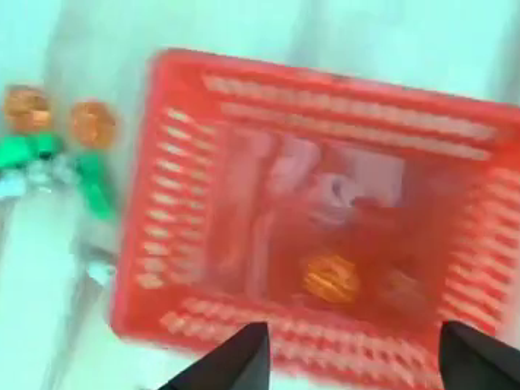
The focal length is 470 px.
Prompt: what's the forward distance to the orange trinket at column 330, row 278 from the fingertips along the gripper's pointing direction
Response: Roughly 11.9 cm.

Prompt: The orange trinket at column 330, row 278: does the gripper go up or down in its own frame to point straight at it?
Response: Down.

